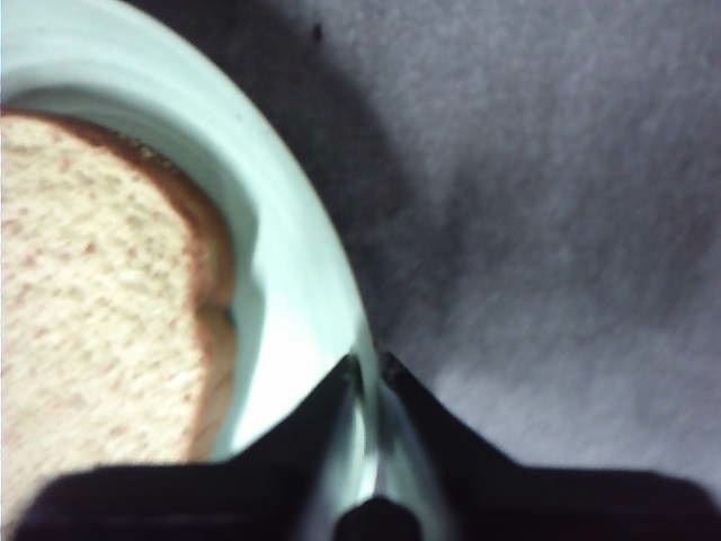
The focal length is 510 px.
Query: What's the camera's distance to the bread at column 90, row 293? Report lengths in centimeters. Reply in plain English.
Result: 13.6 centimeters.
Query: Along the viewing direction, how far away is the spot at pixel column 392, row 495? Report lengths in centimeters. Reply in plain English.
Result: Depth: 10.8 centimeters.
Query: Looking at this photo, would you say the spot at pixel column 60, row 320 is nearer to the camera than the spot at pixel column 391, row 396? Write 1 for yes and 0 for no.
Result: 0
